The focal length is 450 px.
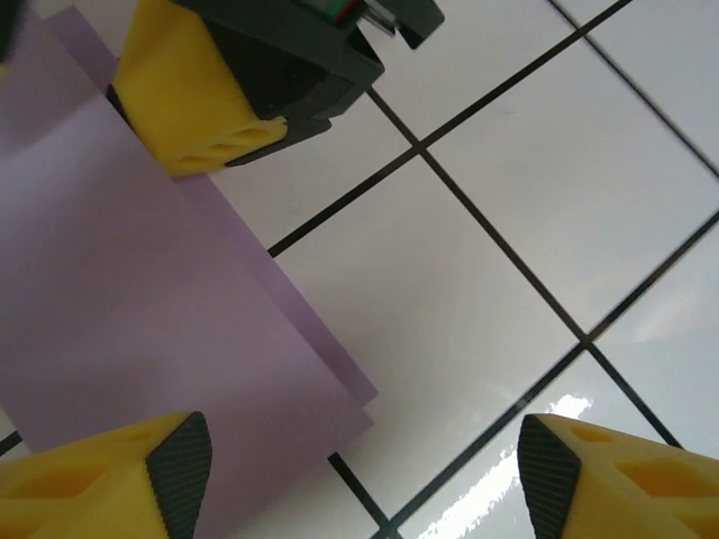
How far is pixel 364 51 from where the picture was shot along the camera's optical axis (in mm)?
97

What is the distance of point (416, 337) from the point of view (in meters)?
0.163

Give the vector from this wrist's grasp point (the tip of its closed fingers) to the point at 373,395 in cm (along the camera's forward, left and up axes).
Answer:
(6.3, -0.4, -1.0)

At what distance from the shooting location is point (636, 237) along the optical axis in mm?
181

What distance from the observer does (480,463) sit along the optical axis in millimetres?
155

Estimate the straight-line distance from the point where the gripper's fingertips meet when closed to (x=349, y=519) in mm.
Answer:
72

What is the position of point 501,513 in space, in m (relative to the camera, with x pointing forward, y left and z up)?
(0.152, -0.050, -0.084)

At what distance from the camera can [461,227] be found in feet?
0.573

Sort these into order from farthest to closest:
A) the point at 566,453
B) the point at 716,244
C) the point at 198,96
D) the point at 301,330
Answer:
the point at 716,244 > the point at 301,330 > the point at 198,96 > the point at 566,453

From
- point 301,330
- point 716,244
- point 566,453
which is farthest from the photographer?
point 716,244

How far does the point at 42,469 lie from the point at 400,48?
0.188 m

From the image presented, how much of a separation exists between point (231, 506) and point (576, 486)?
0.110 m

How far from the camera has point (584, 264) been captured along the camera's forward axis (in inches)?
6.94

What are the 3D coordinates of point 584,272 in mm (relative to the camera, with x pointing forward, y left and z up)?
(176, -90, 0)

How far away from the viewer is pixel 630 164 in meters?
0.189

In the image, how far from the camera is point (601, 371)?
0.167 meters

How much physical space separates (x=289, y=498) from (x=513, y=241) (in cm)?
12.5

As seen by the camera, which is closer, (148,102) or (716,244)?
(148,102)

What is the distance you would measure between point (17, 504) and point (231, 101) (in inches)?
3.48

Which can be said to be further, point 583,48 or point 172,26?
point 583,48

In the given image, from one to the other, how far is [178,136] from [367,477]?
4.83 inches

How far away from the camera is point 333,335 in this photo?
161 mm

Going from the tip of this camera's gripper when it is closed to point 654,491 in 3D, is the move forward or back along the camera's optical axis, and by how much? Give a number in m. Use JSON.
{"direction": "back", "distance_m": 0.023}

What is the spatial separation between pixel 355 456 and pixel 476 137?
0.133 meters

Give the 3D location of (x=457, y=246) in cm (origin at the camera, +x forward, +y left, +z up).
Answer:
(17.3, -3.9, 1.0)

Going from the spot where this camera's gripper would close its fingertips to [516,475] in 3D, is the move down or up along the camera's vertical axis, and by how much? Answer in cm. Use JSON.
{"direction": "down", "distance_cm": 3.8}
